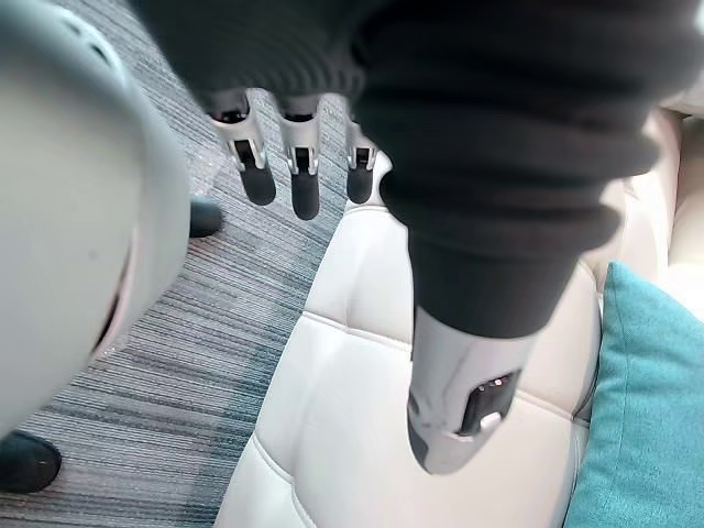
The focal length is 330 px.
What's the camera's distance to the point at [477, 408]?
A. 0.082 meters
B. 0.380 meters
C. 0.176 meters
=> A. 0.082 meters
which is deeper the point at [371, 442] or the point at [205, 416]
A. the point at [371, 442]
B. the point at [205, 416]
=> B. the point at [205, 416]
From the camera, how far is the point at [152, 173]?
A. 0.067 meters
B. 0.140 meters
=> B. 0.140 meters
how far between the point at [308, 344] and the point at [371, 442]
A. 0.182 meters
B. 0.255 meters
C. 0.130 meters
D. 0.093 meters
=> A. 0.182 meters
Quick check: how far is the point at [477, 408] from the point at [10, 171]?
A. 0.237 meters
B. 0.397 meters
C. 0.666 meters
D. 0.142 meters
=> D. 0.142 meters
